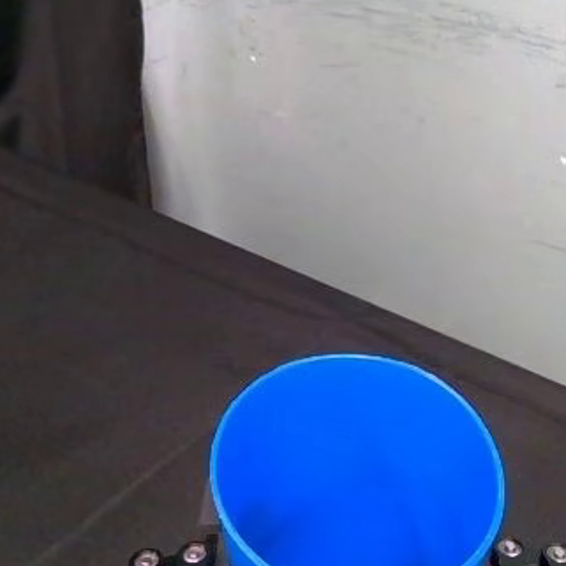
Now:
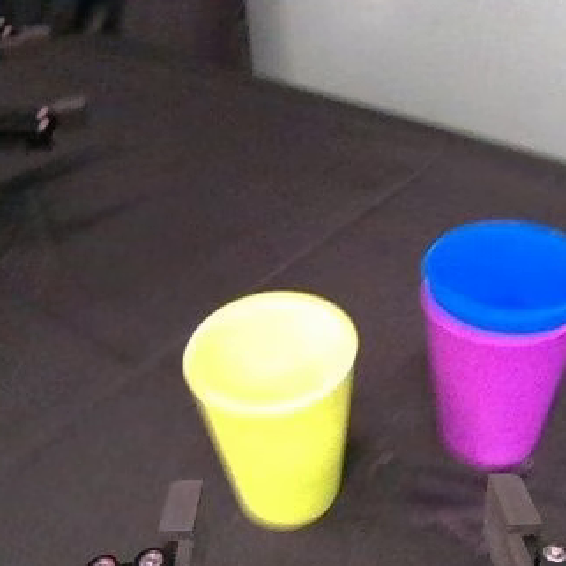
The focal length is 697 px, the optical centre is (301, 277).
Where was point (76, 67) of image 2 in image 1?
out of view
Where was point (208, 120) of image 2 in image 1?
[73, 263]
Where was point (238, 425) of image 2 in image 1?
out of view
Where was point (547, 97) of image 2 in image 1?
[457, 234]
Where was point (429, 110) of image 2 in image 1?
[336, 233]
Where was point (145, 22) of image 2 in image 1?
[30, 125]
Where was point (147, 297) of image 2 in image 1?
out of view
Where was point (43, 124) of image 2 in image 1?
out of view
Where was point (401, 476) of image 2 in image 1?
out of view
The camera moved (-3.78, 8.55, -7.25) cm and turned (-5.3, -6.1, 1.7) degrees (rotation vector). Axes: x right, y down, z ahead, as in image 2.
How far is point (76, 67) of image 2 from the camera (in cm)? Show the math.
Match in image 1: out of view, so can't triangulate
Estimated depth ≈ 78.3 cm
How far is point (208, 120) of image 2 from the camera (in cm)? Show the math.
Match in image 1: (73, 263)
Lens distortion: small
Corrected for the turn = (73, 263) rotated by (5.3, 6.1, -1.7) degrees = (150, 205)
Parallax in y = 205 - 120 = 85 px
Pixels from centre = 205 - 277 = -72 px
Depth = (focal length · move down - pixels from centre · move ahead) / parallax = (697 · 8.55 - (-72) · (-7.25)) / 85 = (5959.35 - 522) / 85 = 5437.35 / 85 = 64.0 cm
